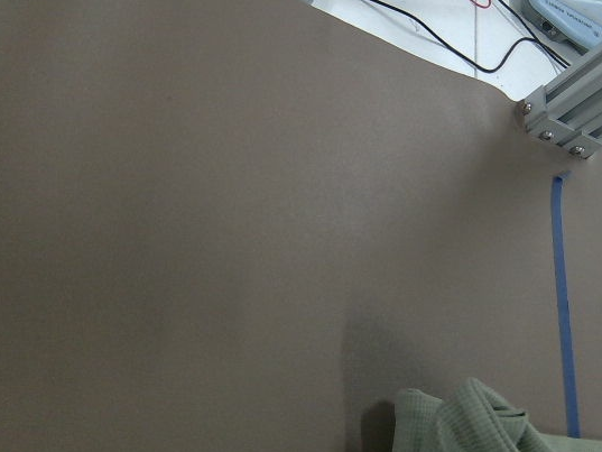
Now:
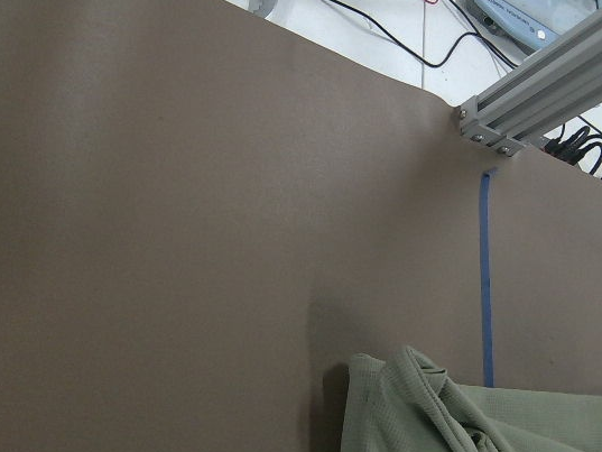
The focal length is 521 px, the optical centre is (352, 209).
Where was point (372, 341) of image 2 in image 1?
[425, 374]
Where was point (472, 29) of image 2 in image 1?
[529, 35]
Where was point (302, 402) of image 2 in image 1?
[334, 449]
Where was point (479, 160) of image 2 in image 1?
[549, 162]
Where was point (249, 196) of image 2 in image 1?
[273, 192]
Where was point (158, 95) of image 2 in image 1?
[169, 74]
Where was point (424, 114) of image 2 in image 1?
[482, 108]
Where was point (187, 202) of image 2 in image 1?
[197, 195]
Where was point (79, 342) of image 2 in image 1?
[48, 362]
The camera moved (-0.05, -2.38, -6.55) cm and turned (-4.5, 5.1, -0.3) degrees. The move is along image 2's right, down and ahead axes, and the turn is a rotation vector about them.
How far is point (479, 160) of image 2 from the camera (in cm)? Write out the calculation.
In image 1: (549, 162)
Lens distortion: small
With the camera's turn undone = (549, 162) rotated by (4.5, -5.1, 0.3) degrees = (500, 123)
Disparity in y = 123 - 160 = -37 px
Pixels from centre = 123 - 209 = -86 px
Depth = (focal length × move down - pixels from centre × move ahead) / disparity = (521 × (-2.38) - (-86) × (-6.55)) / (-37) = (-1239.98 - 563.3) / (-37) = -1803.28 / (-37) = 48.7 cm
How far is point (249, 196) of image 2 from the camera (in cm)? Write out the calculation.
In image 1: (273, 192)
Lens distortion: small
With the camera's turn undone = (273, 192) rotated by (4.5, -5.1, 0.3) degrees = (224, 150)
Disparity in y = 150 - 196 = -46 px
Pixels from centre = 150 - 209 = -59 px
Depth = (focal length × move down - pixels from centre × move ahead) / disparity = (521 × (-2.38) - (-59) × (-6.55)) / (-46) = (-1239.98 - 386.45) / (-46) = -1626.43 / (-46) = 35.4 cm
